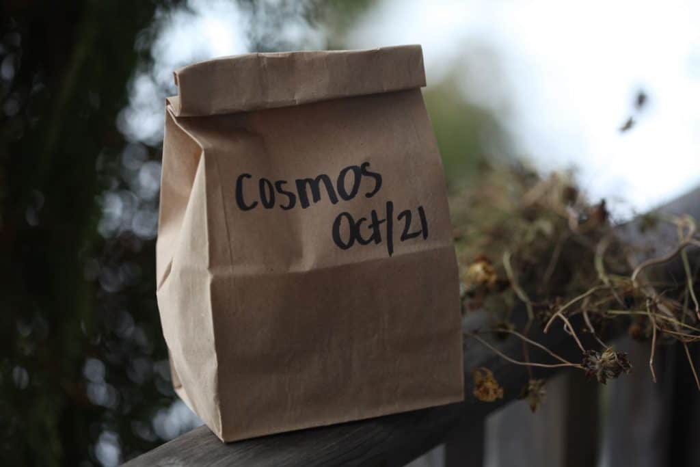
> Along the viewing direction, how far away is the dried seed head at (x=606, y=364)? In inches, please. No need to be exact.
22 inches
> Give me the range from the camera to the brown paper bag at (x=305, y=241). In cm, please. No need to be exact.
57 centimetres
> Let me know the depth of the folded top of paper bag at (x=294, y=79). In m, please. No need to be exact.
0.56 metres
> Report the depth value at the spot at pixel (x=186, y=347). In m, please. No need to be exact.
0.57 metres
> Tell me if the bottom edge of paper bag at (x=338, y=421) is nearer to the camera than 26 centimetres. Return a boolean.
False
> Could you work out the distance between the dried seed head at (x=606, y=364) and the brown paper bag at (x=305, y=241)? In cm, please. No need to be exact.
17 centimetres
